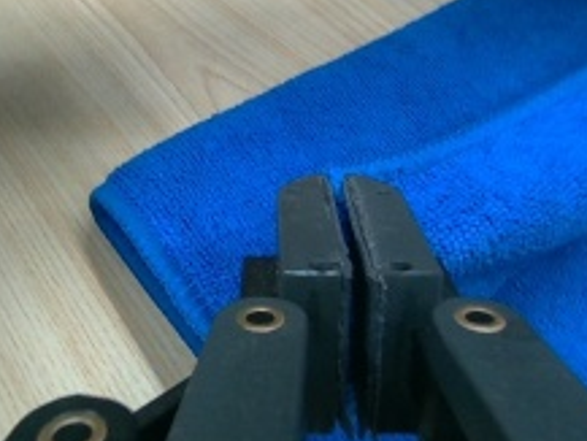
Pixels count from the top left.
Prompt: How far off is pixel (4, 288) from whoever took this picture?
Response: 16.5 cm.

Prompt: Checking: how far is pixel (298, 293) from my camera right now?
Response: 7.7 cm.

Prompt: distance from camera to pixel (109, 163)?
Response: 19.1 cm.

